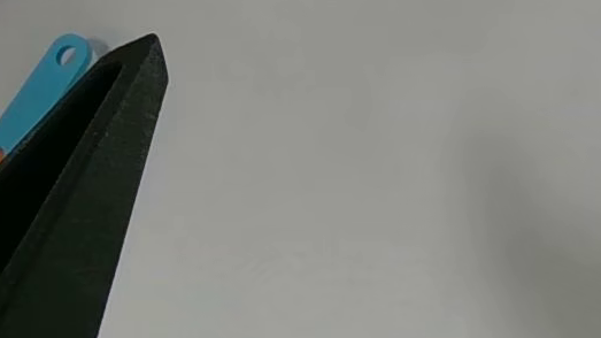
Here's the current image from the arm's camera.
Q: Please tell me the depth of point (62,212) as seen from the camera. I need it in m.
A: 0.094 metres
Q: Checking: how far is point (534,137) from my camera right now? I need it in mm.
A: 262 millimetres
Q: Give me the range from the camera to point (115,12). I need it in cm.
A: 34.0 centimetres
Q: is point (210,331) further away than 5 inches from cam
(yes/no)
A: yes
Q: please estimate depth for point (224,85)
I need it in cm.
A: 31.0 centimetres
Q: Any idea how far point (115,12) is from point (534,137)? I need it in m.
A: 0.193 metres
